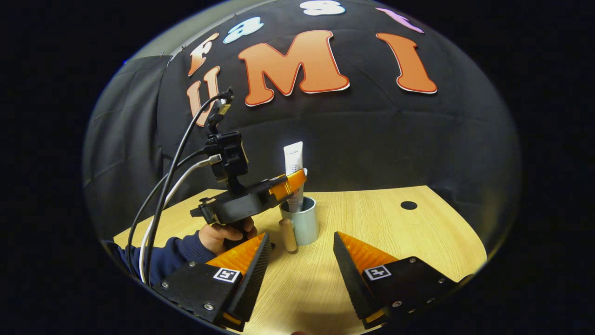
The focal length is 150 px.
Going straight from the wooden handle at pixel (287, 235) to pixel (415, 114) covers 48.4 cm.
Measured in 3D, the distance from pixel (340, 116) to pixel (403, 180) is 31.6 cm.
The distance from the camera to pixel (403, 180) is 40.7 cm.
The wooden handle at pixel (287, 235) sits 22.1 cm from the camera.
